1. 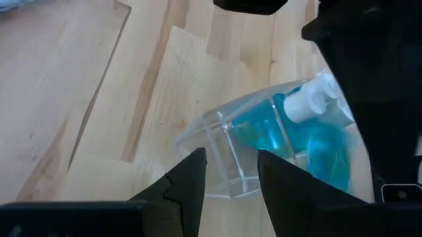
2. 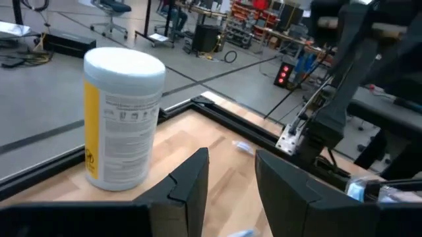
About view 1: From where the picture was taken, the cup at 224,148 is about 218 millimeters away.
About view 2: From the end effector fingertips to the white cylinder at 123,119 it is 218 millimeters.
